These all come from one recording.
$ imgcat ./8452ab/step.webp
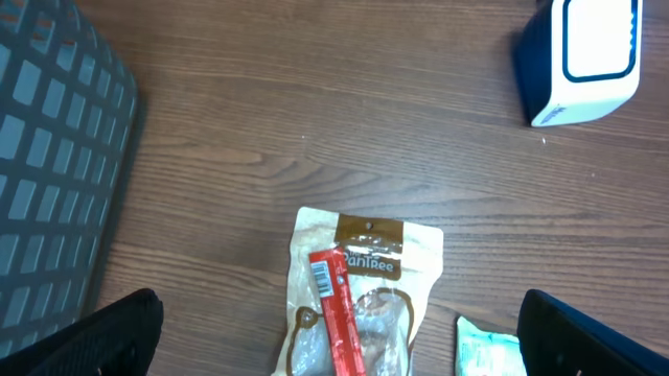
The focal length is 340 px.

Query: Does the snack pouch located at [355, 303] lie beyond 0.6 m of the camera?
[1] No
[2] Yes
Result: [1]
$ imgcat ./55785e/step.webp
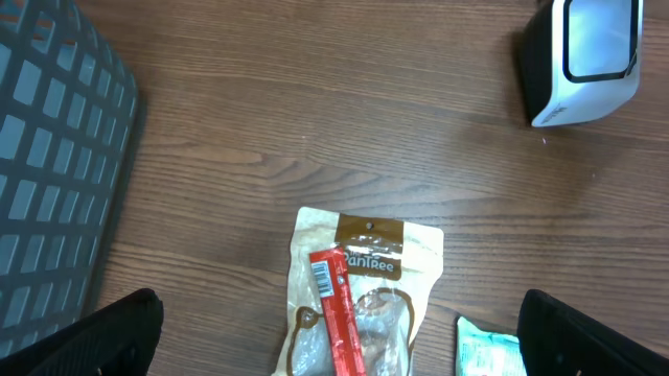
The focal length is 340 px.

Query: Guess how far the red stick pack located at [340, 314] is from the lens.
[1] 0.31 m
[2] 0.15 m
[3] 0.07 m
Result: [1]
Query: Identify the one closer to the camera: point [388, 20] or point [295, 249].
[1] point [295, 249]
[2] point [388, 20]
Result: [1]
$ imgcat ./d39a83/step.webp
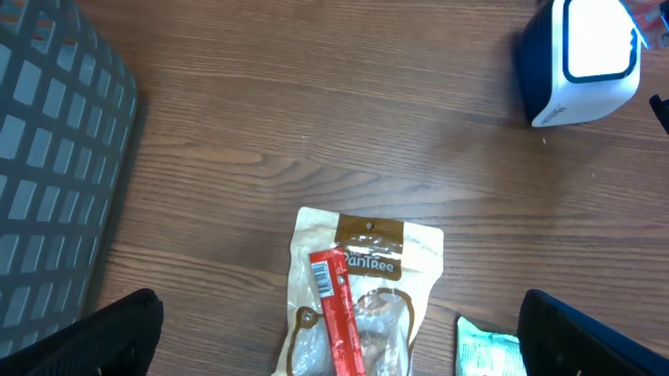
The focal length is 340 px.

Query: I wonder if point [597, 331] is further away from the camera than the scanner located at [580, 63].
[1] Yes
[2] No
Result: [2]
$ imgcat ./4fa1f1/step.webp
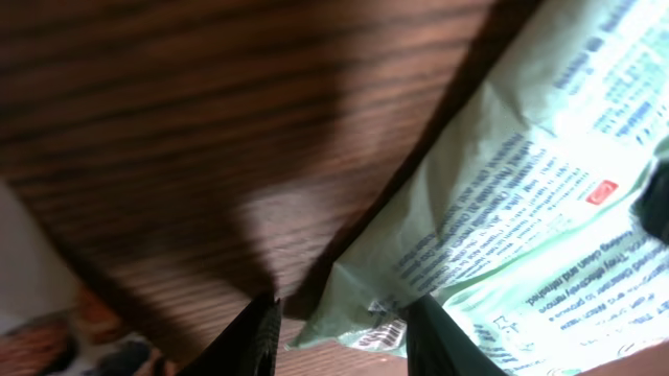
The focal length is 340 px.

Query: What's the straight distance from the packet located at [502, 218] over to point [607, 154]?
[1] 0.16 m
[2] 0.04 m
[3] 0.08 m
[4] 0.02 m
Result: [4]
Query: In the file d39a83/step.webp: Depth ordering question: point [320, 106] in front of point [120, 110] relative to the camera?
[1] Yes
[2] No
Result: [2]
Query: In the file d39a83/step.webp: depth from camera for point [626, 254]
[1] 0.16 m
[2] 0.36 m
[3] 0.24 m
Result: [2]
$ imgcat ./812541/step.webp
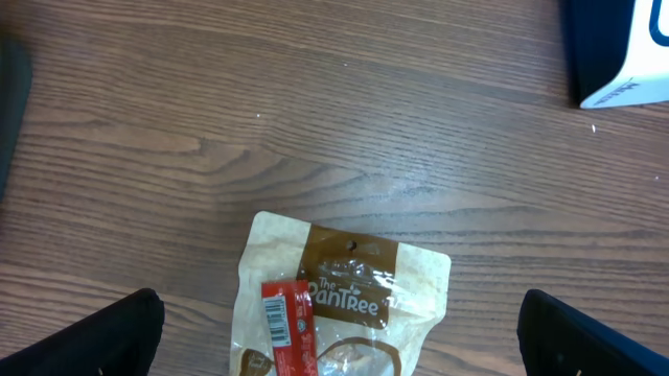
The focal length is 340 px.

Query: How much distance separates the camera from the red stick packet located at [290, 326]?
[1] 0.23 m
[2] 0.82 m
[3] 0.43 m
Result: [1]
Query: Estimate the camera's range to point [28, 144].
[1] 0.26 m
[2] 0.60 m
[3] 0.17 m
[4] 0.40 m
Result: [1]
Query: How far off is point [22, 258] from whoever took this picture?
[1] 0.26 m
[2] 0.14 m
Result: [1]
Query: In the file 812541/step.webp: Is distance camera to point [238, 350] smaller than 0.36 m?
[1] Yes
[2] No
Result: [1]
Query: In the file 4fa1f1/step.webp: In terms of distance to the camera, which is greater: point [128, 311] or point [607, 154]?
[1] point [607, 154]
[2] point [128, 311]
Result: [2]
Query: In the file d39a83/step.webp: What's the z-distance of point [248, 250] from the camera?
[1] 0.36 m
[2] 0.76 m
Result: [1]
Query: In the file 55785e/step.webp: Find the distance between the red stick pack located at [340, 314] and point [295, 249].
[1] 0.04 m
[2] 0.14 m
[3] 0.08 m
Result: [3]
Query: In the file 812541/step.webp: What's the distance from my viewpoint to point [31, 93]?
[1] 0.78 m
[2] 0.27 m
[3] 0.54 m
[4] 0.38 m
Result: [2]
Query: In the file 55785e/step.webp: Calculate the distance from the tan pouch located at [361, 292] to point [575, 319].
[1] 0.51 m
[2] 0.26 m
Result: [2]
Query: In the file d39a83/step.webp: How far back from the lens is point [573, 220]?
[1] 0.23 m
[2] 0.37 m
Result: [2]
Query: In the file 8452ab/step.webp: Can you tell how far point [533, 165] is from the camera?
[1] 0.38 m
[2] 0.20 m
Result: [1]
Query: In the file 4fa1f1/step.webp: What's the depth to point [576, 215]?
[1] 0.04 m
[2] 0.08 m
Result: [2]
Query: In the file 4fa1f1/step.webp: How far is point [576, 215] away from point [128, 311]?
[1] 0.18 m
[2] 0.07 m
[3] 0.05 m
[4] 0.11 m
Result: [4]
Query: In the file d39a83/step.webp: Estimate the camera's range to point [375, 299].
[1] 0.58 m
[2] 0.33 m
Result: [2]
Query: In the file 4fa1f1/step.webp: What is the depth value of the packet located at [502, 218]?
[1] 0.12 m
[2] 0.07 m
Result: [2]
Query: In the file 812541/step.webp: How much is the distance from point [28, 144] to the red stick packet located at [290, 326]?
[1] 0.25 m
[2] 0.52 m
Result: [1]
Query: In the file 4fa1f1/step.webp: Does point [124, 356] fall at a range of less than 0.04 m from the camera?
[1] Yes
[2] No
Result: [2]
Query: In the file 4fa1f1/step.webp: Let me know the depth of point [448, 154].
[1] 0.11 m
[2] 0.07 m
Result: [2]
